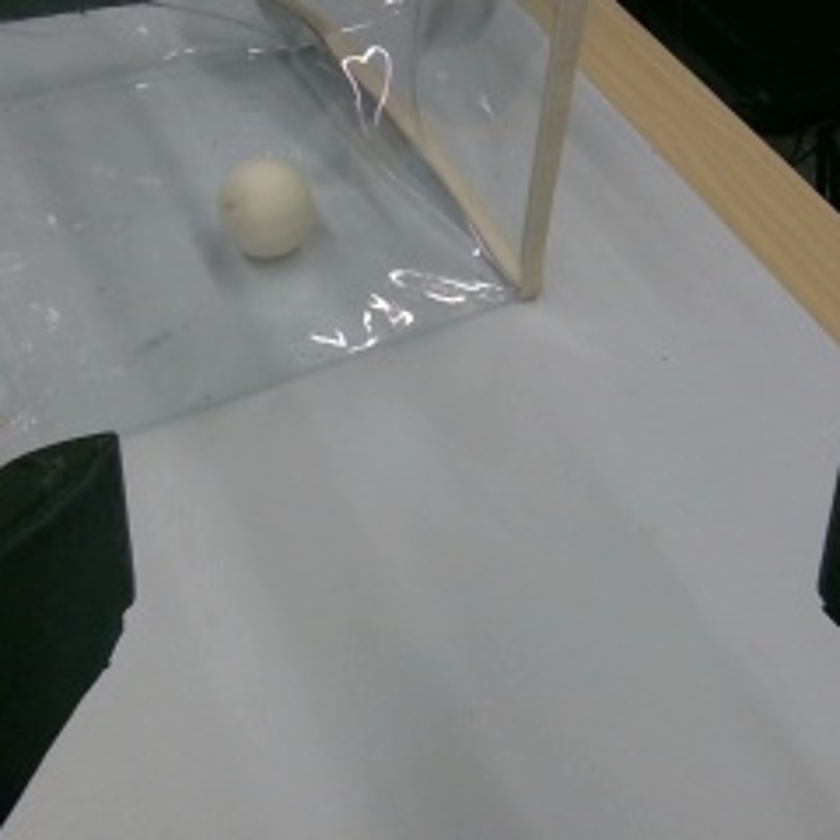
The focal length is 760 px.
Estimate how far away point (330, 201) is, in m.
0.358
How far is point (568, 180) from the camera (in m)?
0.388
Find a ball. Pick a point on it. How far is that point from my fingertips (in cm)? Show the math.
Where the fingertips would meet: pixel (471, 463), depth ≈ 11.2 cm
Ball: pixel (267, 208), depth ≈ 33.2 cm
Ahead = object depth - fingertip depth = 33.2 - 11.2 = 22.0 cm
Right of the fingertips ≈ -7.2 cm
Down from the fingertips ≈ -9.8 cm
Straight-line distance = sqrt(ahead^2 + right^2 + down^2) = sqrt(22.0^2 + (-7.2)^2 + (-9.8)^2) = 25.1 cm
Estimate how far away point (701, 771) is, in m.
0.244
